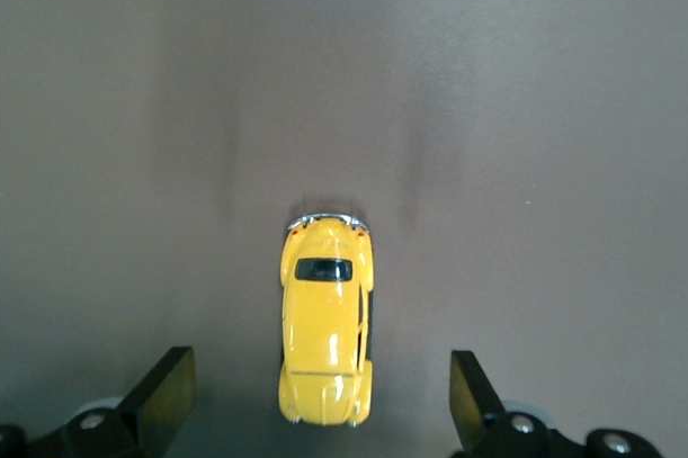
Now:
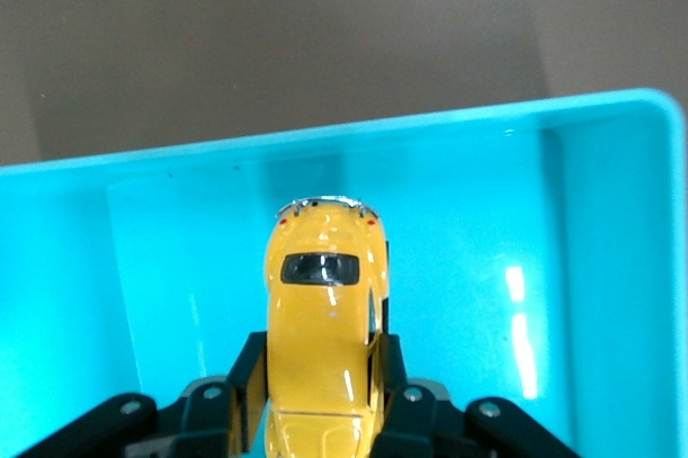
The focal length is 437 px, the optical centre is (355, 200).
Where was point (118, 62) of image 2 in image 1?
[9, 308]
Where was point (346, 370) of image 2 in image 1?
moved
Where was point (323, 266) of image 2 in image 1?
moved
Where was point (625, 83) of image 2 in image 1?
out of view
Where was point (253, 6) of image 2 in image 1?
[187, 311]
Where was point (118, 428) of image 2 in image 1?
on the gripper
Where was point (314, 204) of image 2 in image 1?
moved
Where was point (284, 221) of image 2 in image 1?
moved
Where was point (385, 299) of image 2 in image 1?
moved
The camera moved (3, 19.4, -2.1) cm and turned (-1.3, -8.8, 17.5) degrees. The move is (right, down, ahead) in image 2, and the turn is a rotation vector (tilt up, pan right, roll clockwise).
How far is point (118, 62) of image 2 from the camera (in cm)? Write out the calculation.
Match in image 1: (9, 308)
Lens distortion: small
Without the rotation = (9, 308) rotated by (1.3, 8.8, -17.5) degrees = (149, 368)
Disparity in y = 368 - 62 = 306 px
Pixels from centre = 368 - 200 = 168 px
Depth = (focal length * move down - pixels from centre * move ahead) / disparity = (437 * 19.4 - 168 * (-2.1)) / 306 = (8477.8 - (-352.8)) / 306 = 8830.6 / 306 = 28.9 cm
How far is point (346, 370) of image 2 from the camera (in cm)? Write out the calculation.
Match in image 1: it moved, so can't triangulate
Estimated depth ~ 14.4 cm
